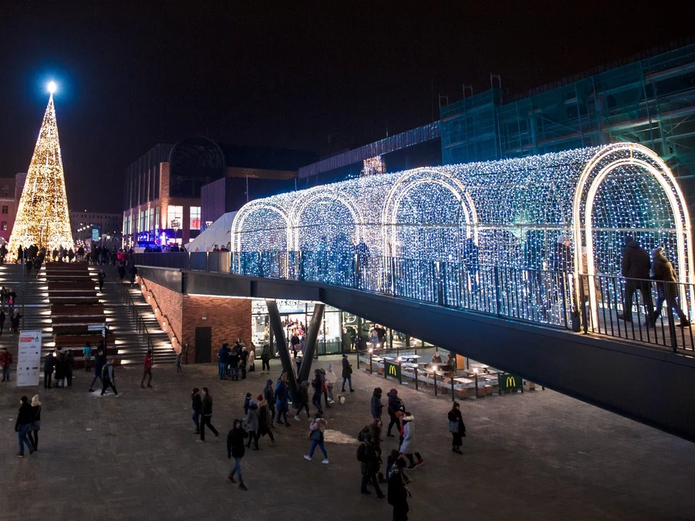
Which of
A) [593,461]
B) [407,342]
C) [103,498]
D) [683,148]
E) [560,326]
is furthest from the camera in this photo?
[407,342]

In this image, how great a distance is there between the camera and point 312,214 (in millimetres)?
15565

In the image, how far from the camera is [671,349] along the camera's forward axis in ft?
16.0

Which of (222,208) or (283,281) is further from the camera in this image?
(222,208)

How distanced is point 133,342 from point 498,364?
61.2 feet

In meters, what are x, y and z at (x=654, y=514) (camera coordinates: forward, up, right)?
(7.46, -4.02, 4.86)

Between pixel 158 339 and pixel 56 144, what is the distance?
14.5 m

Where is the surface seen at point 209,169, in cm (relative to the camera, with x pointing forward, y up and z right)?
(5475, 1088, -1659)

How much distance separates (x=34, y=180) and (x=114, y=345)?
13.2 m

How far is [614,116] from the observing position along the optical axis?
19.3 m

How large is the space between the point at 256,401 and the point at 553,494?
6771mm

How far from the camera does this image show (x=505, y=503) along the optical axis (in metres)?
7.88

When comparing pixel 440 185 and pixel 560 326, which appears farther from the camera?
pixel 440 185

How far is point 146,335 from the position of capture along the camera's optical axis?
21724 millimetres

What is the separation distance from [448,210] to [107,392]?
12480 millimetres

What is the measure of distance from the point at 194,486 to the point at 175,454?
1.83 meters

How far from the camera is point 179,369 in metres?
18.9

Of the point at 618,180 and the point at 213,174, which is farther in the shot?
the point at 213,174

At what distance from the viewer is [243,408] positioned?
14.0 meters

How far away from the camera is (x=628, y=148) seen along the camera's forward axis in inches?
279

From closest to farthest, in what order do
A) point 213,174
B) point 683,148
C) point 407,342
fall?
point 683,148
point 407,342
point 213,174

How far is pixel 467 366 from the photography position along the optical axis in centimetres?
1879

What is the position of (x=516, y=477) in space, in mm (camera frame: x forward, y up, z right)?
(9016, -4190, 3251)
